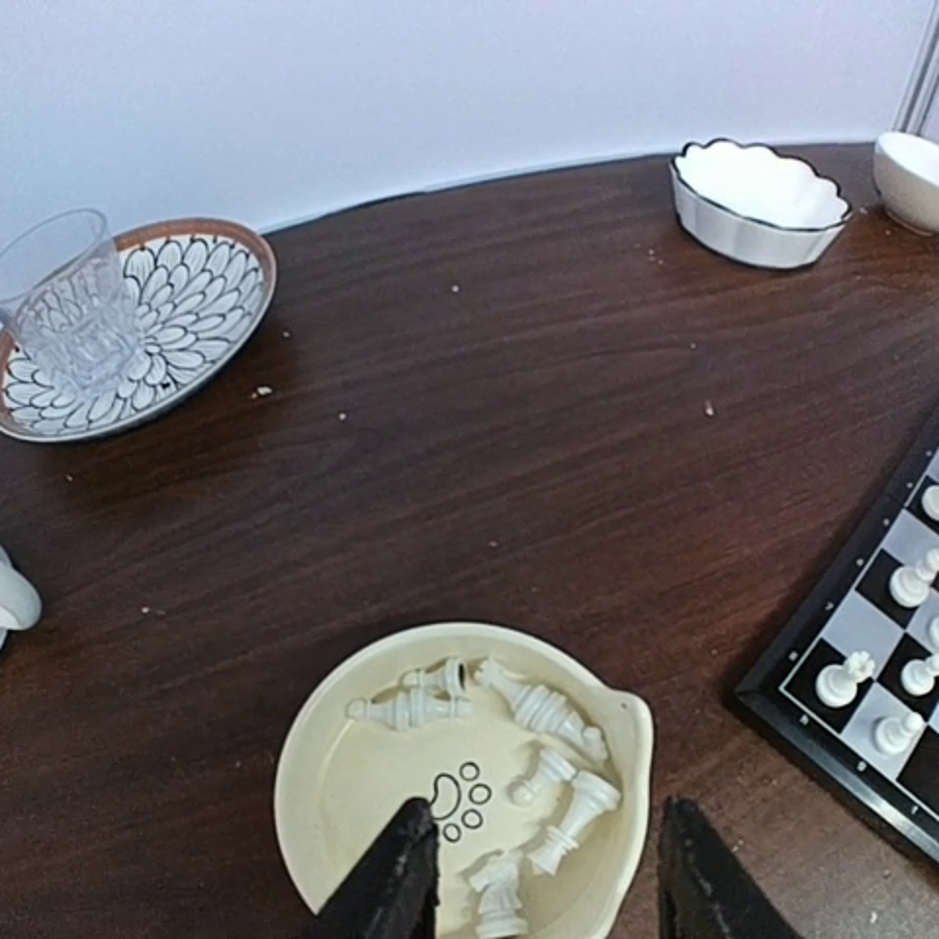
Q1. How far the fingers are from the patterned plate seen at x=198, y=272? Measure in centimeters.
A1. That's about 43.5 centimeters.

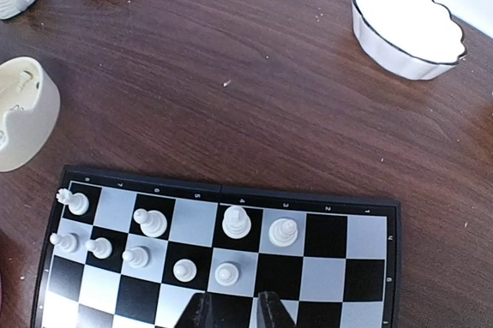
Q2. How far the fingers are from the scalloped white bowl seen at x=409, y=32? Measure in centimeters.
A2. That's about 34.7 centimeters.

